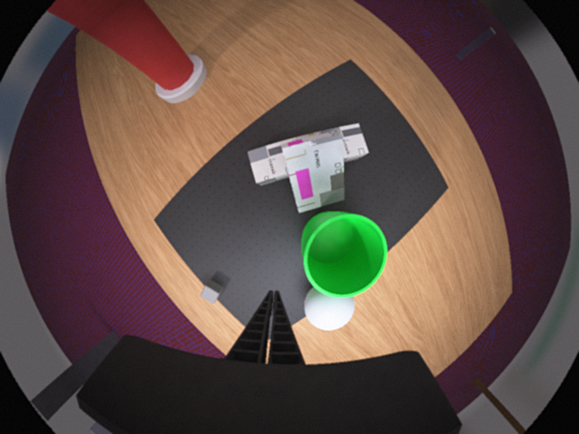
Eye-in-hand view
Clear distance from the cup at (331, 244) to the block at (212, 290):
5 inches
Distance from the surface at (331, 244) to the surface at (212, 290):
7 inches
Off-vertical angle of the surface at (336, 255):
89°
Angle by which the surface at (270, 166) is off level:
0°
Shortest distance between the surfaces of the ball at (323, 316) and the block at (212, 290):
5 inches
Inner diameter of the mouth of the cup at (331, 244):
3 inches
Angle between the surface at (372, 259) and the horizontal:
89°
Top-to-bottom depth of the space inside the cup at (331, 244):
3 inches
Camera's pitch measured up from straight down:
5°
